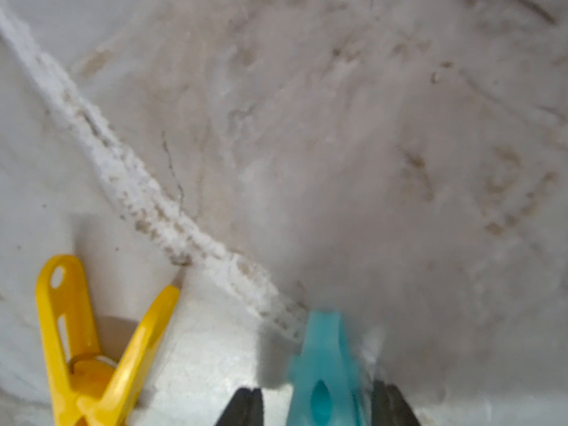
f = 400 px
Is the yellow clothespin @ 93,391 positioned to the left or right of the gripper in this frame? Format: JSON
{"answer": "left"}
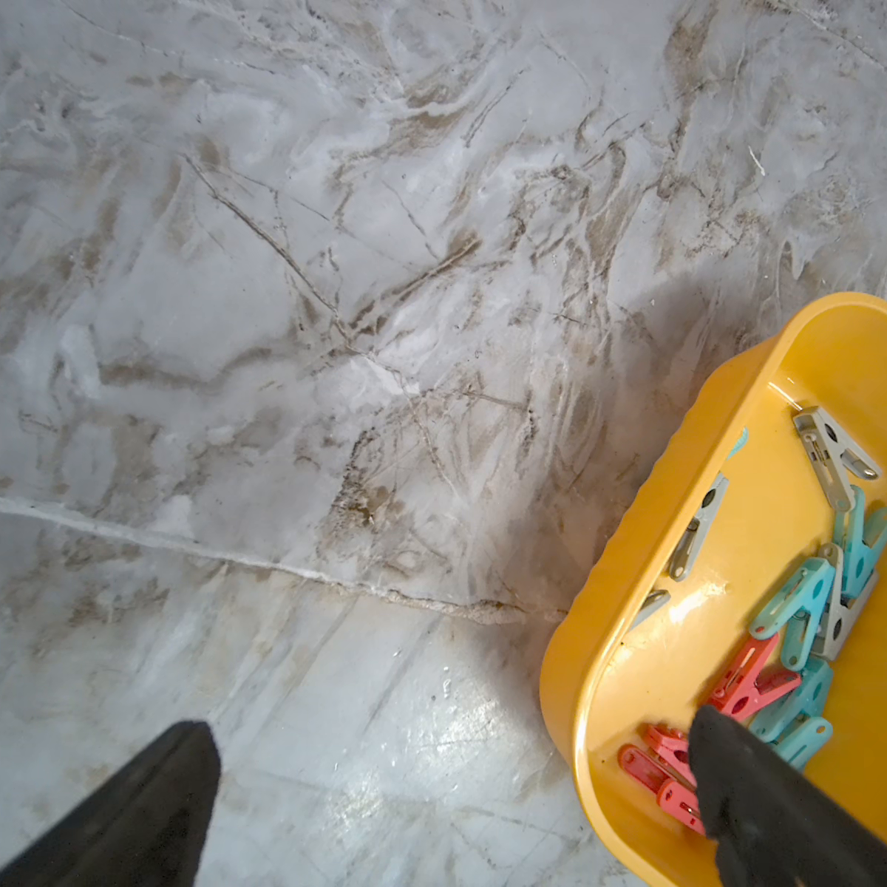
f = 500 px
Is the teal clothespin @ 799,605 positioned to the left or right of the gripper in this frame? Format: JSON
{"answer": "right"}
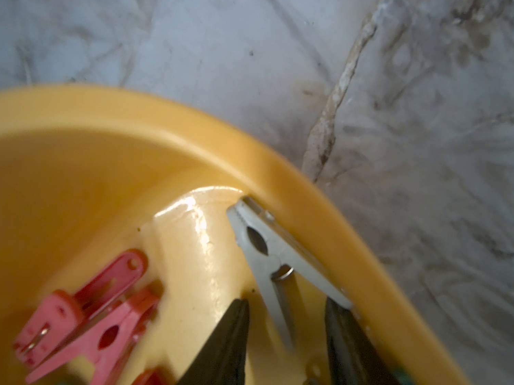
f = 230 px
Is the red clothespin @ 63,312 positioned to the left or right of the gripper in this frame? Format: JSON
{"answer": "left"}
